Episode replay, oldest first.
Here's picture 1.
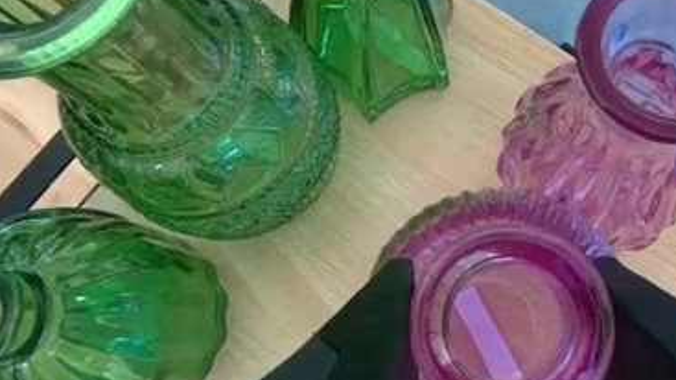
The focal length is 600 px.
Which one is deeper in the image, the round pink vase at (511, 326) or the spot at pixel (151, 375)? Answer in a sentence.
In this photo, of the spot at pixel (151, 375) and the round pink vase at (511, 326), the more distant one is the spot at pixel (151, 375).
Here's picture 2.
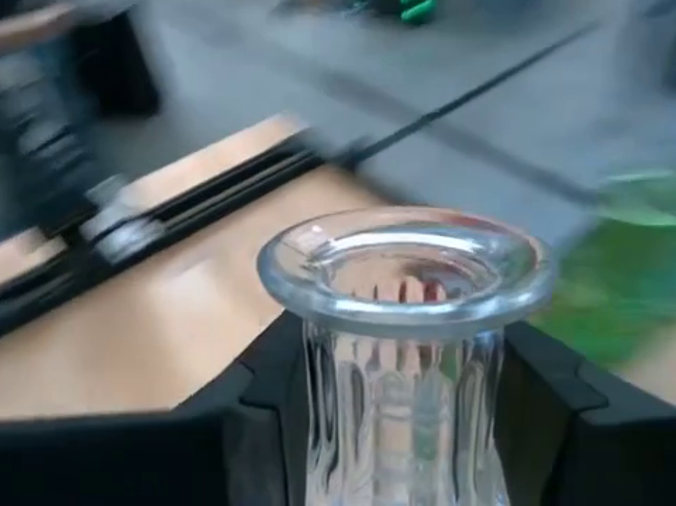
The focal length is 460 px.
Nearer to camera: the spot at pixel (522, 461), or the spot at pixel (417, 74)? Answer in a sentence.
The nearer to the camera, of the spot at pixel (522, 461) and the spot at pixel (417, 74), is the spot at pixel (522, 461).
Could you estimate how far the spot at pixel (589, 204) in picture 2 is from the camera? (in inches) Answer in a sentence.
The image puts the spot at pixel (589, 204) in picture 2 at a depth of 70.2 in.
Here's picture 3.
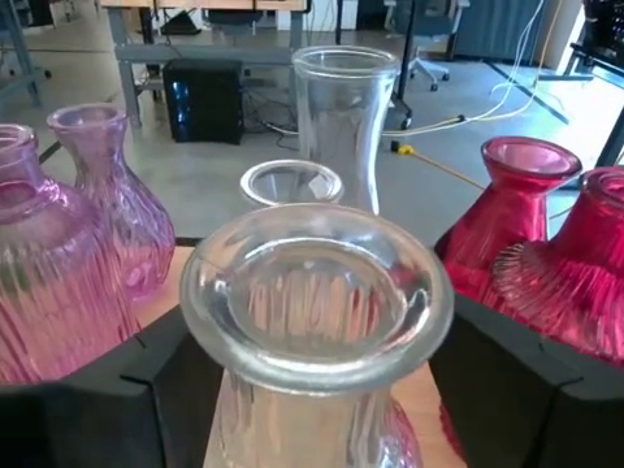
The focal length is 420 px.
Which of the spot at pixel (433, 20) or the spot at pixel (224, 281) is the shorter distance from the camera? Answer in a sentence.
Between the spot at pixel (433, 20) and the spot at pixel (224, 281), the one closer to the camera is the spot at pixel (224, 281).
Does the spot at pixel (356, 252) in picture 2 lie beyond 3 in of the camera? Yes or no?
yes
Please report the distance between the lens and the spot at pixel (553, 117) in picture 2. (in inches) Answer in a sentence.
By my estimate, the spot at pixel (553, 117) in picture 2 is 89.0 in from the camera.
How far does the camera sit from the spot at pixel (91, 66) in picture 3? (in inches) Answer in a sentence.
In camera coordinates, the spot at pixel (91, 66) in picture 3 has a depth of 157.3 in.
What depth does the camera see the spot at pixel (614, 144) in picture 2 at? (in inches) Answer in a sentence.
Relative to the camera, the spot at pixel (614, 144) in picture 2 sits at a depth of 81.3 in.
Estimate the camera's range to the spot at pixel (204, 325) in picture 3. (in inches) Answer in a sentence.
Looking through the camera, the spot at pixel (204, 325) in picture 3 is about 2.8 in away.
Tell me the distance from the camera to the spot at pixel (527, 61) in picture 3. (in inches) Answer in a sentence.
The distance from the camera to the spot at pixel (527, 61) in picture 3 is 172.4 in.
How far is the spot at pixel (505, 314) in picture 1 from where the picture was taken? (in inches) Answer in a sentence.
The distance from the camera to the spot at pixel (505, 314) in picture 1 is 3.6 in.
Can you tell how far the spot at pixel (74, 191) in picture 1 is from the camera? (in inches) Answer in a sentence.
The camera sees the spot at pixel (74, 191) in picture 1 at a depth of 8.9 in.
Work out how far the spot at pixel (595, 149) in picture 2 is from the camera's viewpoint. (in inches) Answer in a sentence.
From the lens, the spot at pixel (595, 149) in picture 2 is about 80.5 in away.
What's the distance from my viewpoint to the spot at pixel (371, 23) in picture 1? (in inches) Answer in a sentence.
Relative to the camera, the spot at pixel (371, 23) in picture 1 sits at a depth of 7.6 in.
